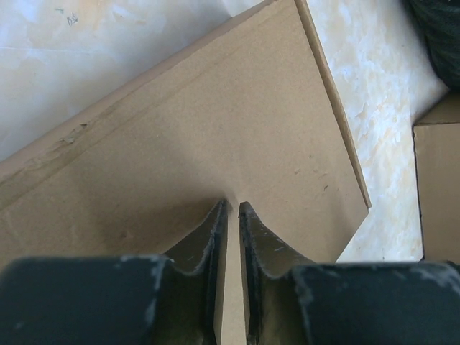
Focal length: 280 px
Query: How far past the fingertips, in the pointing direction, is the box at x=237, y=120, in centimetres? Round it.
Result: About 4 centimetres, forward only.
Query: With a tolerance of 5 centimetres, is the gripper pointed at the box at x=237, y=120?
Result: yes
